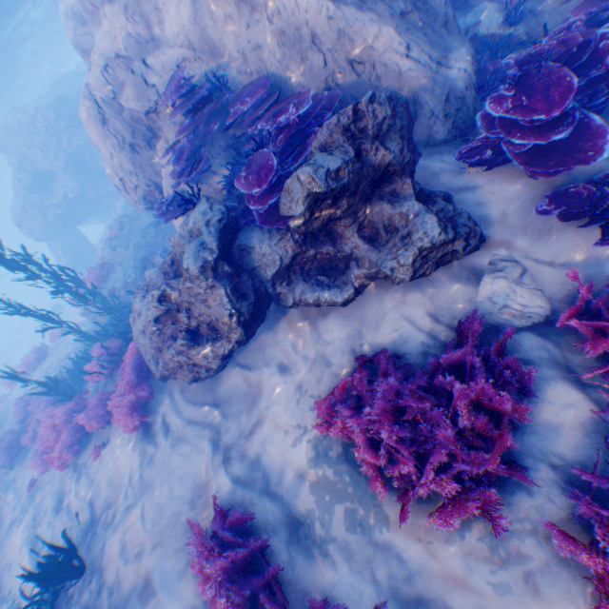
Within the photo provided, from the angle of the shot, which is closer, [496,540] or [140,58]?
[496,540]

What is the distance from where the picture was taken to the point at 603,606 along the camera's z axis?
248 centimetres

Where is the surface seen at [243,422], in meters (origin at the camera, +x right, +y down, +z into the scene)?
(-1.09, 2.08, 5.40)

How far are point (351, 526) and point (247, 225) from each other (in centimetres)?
465

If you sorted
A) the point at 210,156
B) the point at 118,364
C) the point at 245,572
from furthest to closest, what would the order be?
the point at 118,364 → the point at 210,156 → the point at 245,572

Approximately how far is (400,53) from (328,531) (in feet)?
23.1

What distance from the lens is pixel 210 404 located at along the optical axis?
5988 mm

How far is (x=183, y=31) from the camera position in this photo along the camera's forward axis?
643 cm

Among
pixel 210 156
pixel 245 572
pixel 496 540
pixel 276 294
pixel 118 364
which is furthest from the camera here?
pixel 118 364

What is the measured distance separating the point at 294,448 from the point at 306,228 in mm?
3244

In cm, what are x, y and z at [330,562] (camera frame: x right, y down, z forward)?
(31, 306, 361)

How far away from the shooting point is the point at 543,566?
2854 millimetres

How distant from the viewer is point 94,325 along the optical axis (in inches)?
580

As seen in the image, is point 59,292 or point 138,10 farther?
point 59,292

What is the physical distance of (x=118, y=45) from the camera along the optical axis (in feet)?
25.3

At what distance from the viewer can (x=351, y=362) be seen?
4605 millimetres

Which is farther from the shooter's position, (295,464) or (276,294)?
(276,294)

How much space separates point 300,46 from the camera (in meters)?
5.31

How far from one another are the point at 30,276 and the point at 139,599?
29.9ft

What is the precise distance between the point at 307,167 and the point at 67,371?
14.1 meters

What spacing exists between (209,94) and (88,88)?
4.69 meters

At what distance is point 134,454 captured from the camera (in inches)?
253

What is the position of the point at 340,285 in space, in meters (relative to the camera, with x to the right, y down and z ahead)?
(0.56, -0.29, 4.80)
